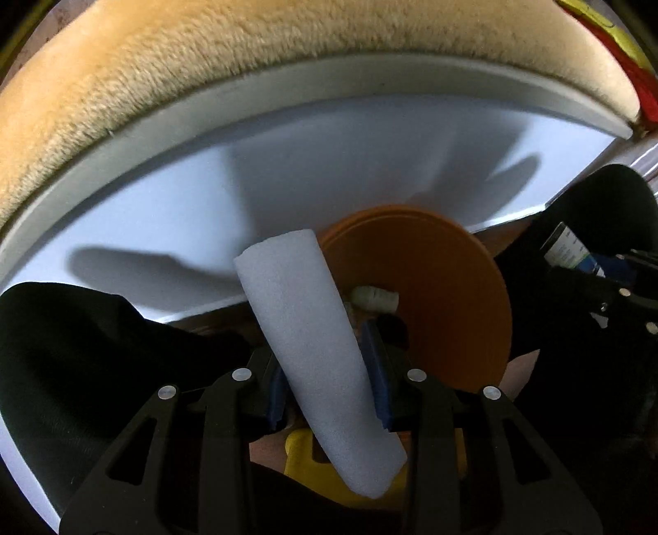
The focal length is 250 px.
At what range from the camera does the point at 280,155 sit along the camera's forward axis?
14.2 cm

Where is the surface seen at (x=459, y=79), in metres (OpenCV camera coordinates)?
(0.065, -0.094, 0.088)

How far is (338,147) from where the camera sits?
151 mm

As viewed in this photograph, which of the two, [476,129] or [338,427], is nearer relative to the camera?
[338,427]

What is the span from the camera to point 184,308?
35.5 cm

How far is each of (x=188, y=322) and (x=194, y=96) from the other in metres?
0.436

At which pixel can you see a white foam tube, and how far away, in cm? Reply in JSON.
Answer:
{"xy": [313, 338], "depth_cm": 8.4}

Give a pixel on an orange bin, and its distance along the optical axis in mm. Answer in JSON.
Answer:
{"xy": [444, 296], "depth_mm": 350}

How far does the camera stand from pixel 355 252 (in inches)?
13.17

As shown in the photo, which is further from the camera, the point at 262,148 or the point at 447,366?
the point at 447,366

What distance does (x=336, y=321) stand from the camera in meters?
0.090

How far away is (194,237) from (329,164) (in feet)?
0.419

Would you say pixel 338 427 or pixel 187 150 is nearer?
pixel 338 427

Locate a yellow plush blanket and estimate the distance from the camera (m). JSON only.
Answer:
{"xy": [206, 74], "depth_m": 0.056}

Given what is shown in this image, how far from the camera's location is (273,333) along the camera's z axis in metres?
0.085

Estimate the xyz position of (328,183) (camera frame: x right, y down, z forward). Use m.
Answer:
(-0.002, -0.065, 0.189)

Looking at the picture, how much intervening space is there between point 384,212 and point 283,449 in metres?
0.481

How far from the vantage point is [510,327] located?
210mm

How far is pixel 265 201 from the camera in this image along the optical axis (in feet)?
0.607

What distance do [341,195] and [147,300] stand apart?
0.296m
